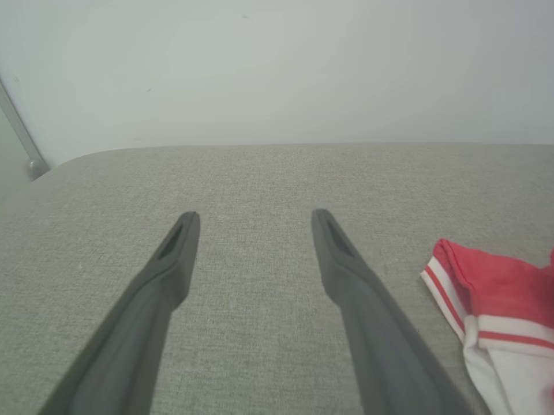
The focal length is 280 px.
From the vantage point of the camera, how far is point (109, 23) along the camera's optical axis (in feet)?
1.657

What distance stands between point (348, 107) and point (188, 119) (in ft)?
1.120

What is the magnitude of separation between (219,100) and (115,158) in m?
0.261

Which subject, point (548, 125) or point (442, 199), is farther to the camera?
point (548, 125)

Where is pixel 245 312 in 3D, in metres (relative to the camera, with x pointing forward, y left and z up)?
(0.189, 0.021, -0.070)

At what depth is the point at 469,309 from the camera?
0.551 ft

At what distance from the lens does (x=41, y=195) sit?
0.329 meters

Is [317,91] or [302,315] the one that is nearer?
[302,315]

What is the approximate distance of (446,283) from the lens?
18.4 cm

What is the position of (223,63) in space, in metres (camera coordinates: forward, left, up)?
(0.535, 0.105, 0.283)

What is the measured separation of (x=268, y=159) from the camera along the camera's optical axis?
380 millimetres

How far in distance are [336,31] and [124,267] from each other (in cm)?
50.4

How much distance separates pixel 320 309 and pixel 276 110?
0.478m

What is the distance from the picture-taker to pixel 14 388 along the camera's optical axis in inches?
6.09

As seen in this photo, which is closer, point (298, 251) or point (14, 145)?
point (298, 251)

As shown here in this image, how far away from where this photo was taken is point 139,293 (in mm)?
68

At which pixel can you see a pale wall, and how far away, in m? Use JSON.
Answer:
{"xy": [305, 68], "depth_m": 0.528}

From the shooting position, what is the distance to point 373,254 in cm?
22.4

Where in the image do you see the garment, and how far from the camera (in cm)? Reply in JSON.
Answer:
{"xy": [512, 311], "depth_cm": 15.5}
